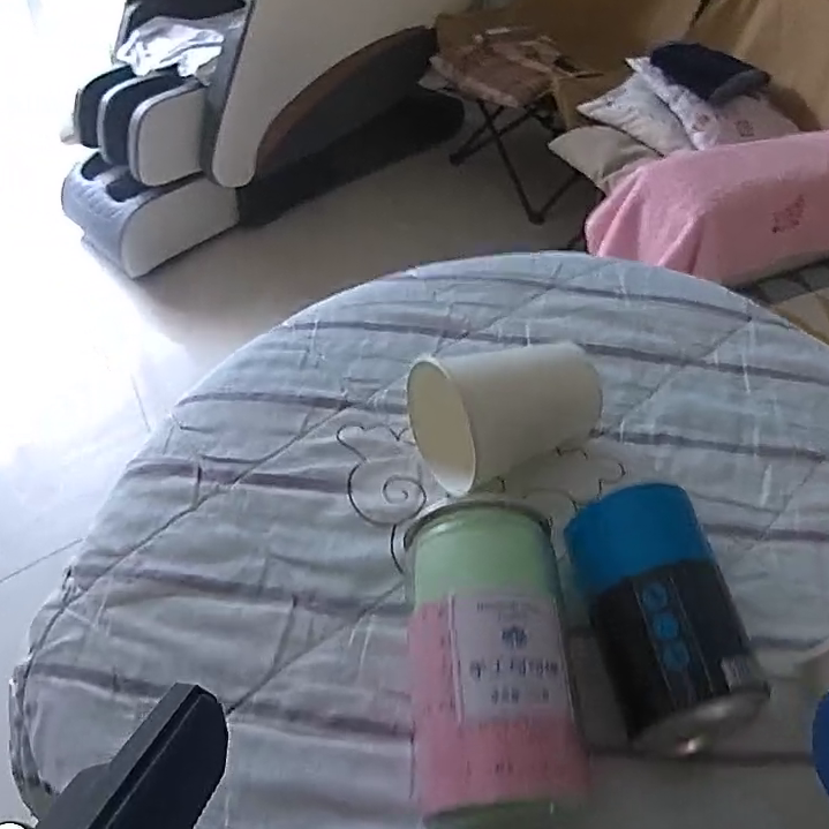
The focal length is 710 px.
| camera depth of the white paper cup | 33.6 cm |
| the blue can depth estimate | 26.9 cm |
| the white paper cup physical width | 5.9 cm |
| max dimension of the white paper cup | 10.2 cm |
